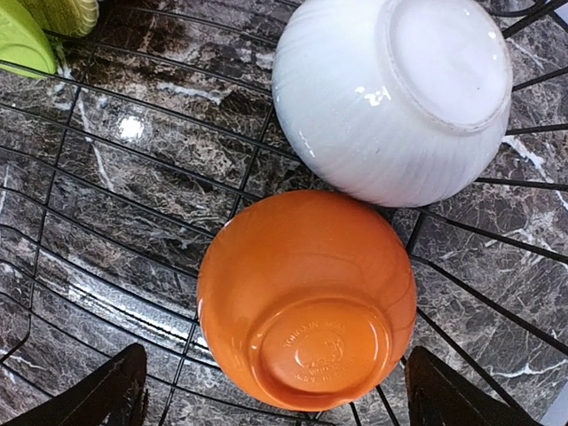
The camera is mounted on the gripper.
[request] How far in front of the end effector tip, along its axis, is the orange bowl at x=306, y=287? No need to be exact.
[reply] 2 centimetres
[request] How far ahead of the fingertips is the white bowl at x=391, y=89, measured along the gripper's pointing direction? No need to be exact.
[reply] 3 centimetres
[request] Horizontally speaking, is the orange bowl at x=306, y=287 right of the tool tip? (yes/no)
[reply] Yes
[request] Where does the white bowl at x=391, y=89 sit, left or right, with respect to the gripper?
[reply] Right
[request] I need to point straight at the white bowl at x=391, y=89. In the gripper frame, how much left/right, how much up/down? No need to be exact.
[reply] Right by 4 centimetres / up by 9 centimetres
